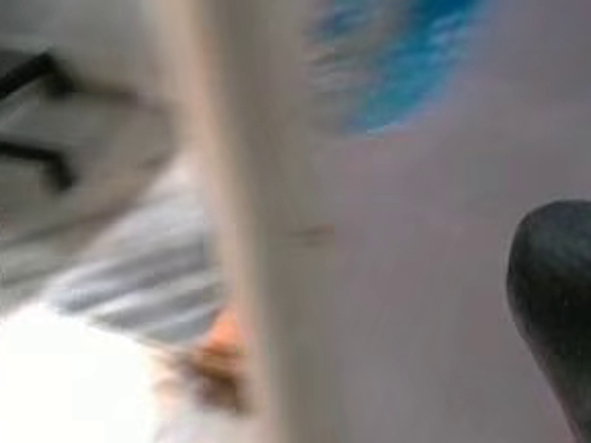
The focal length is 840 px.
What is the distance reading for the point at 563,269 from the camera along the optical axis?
92 millimetres

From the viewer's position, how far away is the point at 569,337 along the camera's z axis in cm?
9.1

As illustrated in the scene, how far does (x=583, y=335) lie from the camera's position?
0.088 m

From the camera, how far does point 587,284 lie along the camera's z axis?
0.286 feet

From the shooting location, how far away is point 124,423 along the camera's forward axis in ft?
3.287

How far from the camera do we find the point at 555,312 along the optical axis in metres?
0.094

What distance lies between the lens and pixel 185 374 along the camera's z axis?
3.423 ft

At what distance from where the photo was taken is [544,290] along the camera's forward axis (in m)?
0.095

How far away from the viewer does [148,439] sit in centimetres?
98.4
